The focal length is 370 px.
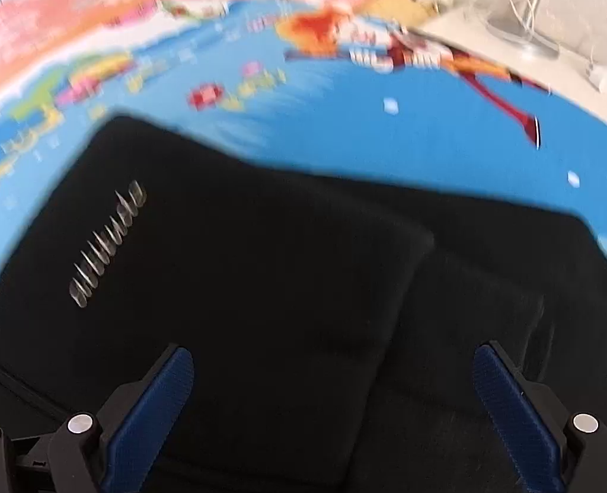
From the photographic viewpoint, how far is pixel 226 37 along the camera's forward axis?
385 millimetres

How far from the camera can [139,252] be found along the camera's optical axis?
15.8 cm

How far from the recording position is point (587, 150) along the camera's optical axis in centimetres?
26.3

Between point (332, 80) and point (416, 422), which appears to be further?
point (332, 80)

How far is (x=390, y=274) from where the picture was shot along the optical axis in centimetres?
15.5

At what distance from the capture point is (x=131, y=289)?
15.2 cm

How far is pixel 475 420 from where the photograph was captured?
13.9 centimetres

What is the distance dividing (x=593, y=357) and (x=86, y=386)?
0.811 feet

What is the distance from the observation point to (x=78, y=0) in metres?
0.650

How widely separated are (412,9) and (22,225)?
2.253 ft

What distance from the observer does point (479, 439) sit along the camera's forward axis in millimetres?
134

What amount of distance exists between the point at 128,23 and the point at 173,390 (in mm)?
579

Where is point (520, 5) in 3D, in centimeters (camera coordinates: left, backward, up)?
(-41.2, -50.3, 47.8)

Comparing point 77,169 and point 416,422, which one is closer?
point 416,422

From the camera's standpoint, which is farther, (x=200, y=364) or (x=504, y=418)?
(x=200, y=364)

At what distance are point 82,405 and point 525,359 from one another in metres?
0.206

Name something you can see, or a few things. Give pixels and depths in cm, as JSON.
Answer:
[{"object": "pants", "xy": [272, 300], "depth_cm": 15.0}, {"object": "bedside table", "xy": [539, 51], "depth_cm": 46.3}]

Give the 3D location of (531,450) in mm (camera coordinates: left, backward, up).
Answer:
(-52, -63, -48)
